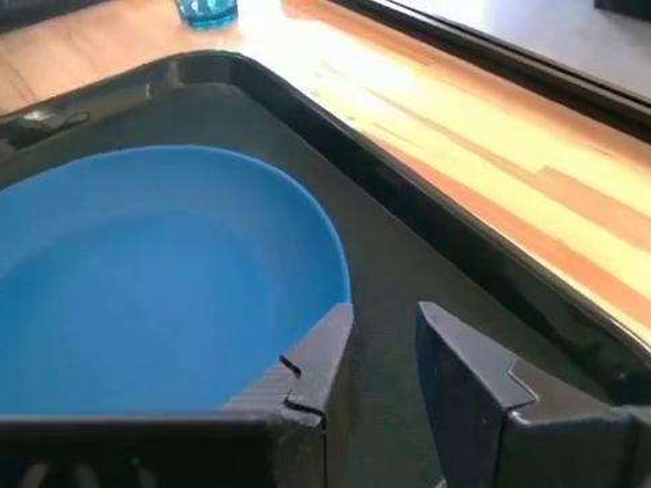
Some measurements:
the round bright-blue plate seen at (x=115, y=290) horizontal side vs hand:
Left
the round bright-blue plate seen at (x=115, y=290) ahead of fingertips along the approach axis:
0.121 metres
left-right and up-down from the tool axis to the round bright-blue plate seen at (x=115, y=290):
0.139 metres to the left, then 0.053 metres down
